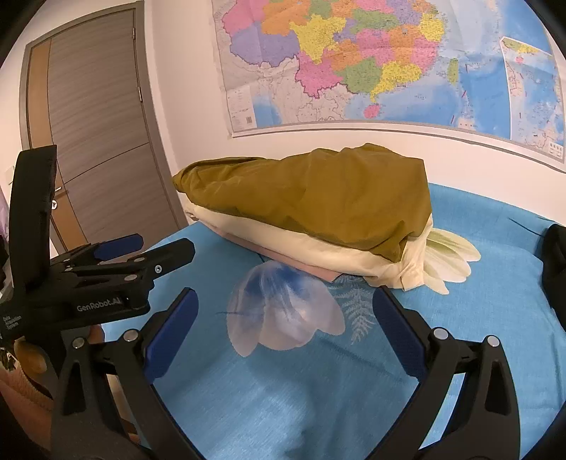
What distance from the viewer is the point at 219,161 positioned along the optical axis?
0.476 metres

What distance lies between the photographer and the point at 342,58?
31.7 centimetres

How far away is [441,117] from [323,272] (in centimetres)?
32.9

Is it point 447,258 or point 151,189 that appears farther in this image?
point 151,189

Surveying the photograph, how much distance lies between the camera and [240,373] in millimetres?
162

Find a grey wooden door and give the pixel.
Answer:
(95, 124)

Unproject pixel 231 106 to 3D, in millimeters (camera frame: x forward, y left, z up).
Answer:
(619, 170, 414)

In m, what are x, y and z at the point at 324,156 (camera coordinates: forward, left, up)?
(0.277, -0.056, 0.101)

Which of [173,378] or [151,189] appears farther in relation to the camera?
[151,189]

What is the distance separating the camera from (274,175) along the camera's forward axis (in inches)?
12.51

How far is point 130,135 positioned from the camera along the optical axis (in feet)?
3.129

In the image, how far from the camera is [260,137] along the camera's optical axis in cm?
60.6

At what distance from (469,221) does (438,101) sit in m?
0.214

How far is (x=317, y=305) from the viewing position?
0.717ft

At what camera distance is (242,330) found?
20.3 centimetres

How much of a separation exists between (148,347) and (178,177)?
428mm

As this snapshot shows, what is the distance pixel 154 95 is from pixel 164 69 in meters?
0.211

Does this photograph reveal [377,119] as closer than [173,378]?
No
